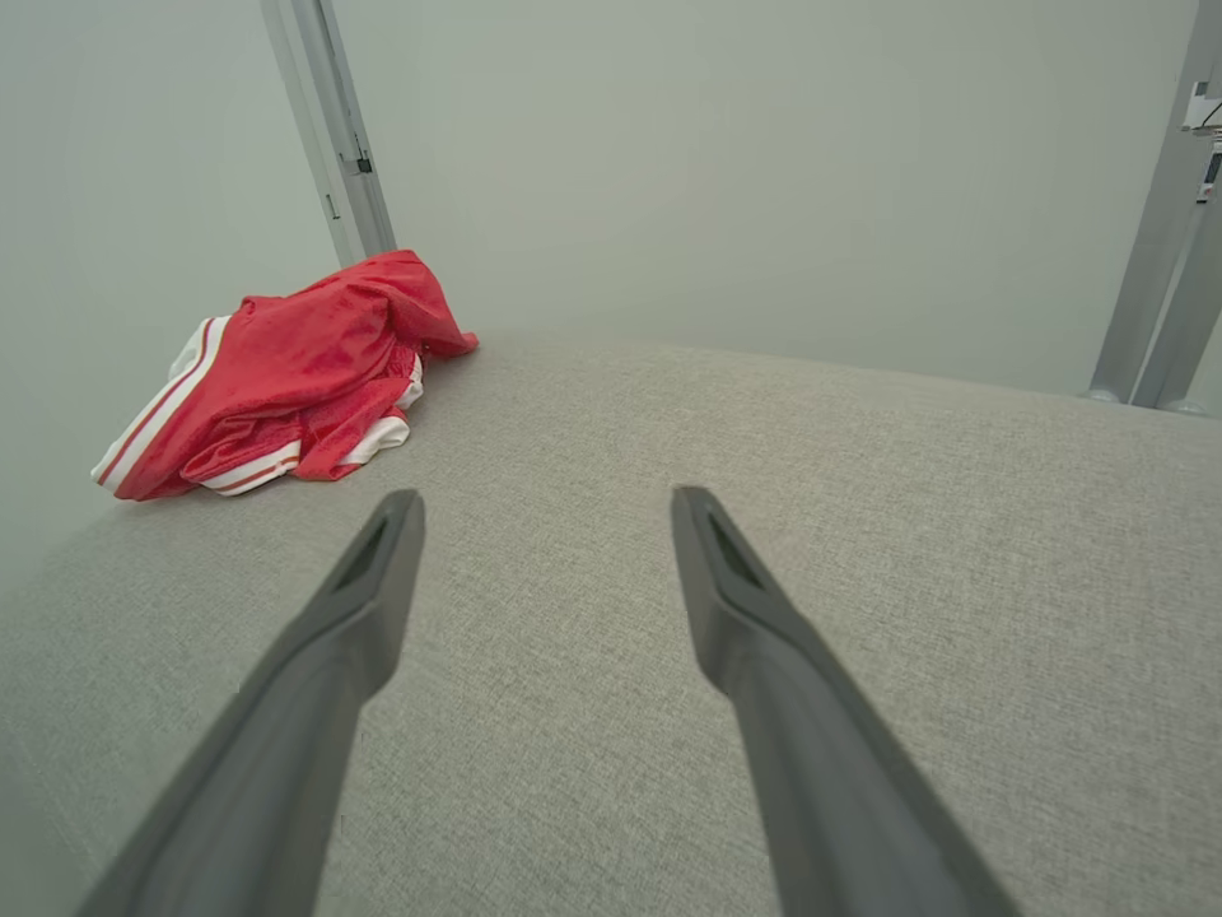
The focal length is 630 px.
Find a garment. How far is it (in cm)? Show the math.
Pixel: (289, 392)
Edge pixels: (109, 447), (462, 333)
Apparent size = sqrt((462 - 109)**2 + (447 - 333)**2) = 371 px
Actual size ~ 26.1 cm
Depth = focal length * actual size / apparent size = 630 * 26.1 / 371 = 44.3 cm
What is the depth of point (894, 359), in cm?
67.7
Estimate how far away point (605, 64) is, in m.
0.704
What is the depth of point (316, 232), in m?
0.913
